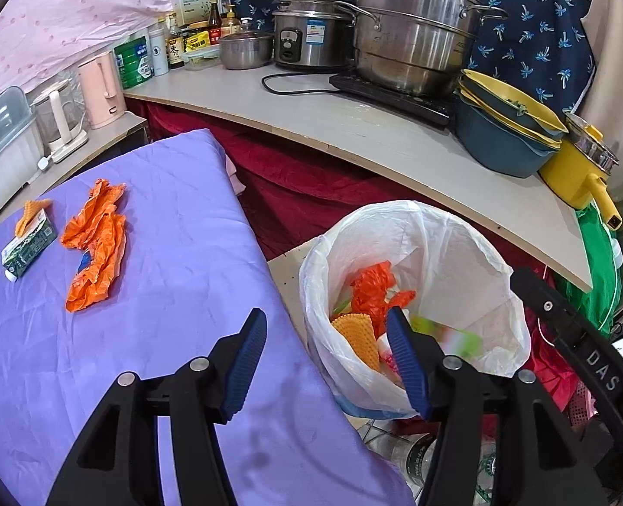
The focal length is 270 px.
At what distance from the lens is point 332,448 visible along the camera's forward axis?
0.606 feet

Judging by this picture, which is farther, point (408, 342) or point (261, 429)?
point (261, 429)

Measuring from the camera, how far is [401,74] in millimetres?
427

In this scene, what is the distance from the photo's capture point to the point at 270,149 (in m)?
0.559

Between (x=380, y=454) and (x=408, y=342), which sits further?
(x=380, y=454)

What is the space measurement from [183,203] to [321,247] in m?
0.215

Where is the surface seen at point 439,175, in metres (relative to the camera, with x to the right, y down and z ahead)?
(0.191, -0.115, 0.354)

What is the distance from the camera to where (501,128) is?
308mm

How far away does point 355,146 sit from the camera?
0.385 metres

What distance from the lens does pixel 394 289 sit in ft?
1.314

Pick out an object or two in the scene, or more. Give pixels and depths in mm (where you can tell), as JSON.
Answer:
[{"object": "crumpled orange plastic bag", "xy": [376, 290], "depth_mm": 350}, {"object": "small orange scrap", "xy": [31, 214]}, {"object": "purple-covered table", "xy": [173, 307], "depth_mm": 251}]

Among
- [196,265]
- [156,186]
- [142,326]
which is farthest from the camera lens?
[156,186]

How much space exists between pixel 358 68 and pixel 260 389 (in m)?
0.625

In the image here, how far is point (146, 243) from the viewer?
0.297m

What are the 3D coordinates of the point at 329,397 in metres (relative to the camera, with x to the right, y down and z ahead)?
(0.015, 0.131, 0.215)

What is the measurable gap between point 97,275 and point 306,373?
0.809 feet

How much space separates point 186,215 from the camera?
33.0 centimetres

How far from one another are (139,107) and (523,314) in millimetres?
1084
